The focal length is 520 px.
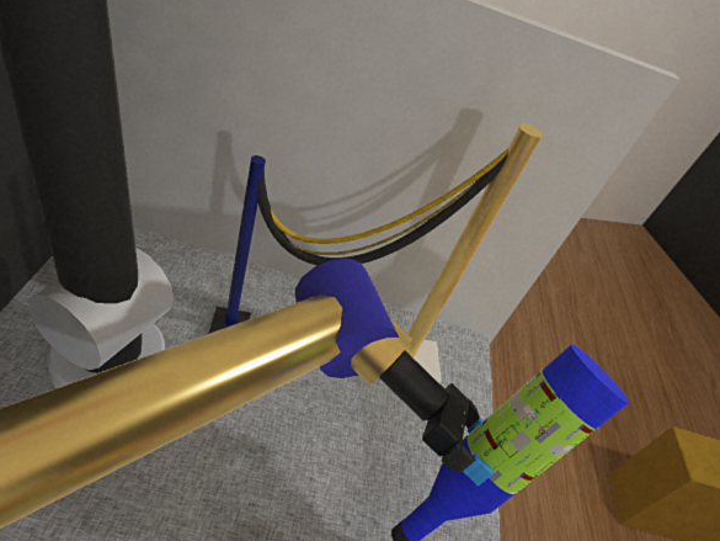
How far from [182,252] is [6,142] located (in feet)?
1.03

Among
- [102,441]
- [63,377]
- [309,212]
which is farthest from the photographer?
[309,212]

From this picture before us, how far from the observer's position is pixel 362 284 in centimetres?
56.7

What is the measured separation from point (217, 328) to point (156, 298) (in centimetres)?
16.1

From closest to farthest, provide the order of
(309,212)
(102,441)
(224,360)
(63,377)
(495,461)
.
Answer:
(102,441), (224,360), (495,461), (63,377), (309,212)

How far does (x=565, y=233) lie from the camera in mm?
783

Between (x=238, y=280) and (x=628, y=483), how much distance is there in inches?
69.69

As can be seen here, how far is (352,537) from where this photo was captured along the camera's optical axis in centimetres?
63.4

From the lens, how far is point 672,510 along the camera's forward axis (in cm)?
171.8

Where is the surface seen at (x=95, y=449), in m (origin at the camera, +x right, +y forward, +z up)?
(-0.173, 0.345, -0.117)

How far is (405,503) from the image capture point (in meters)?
0.68

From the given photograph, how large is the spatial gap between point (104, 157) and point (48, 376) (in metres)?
0.35

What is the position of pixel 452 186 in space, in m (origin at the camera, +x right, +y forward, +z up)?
(0.135, 0.759, 0.123)

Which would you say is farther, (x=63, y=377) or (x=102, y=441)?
(x=63, y=377)

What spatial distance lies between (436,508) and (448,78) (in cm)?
51.3

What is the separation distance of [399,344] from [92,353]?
13.33 inches

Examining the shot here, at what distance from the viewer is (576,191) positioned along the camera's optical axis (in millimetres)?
735

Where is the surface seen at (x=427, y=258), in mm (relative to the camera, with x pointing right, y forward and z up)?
(112, 853, 20)

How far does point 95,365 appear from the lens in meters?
0.60

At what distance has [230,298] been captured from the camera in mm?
749

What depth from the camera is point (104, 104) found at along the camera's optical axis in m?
0.45

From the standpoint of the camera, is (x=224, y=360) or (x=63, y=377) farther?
(x=63, y=377)

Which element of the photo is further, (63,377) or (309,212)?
(309,212)
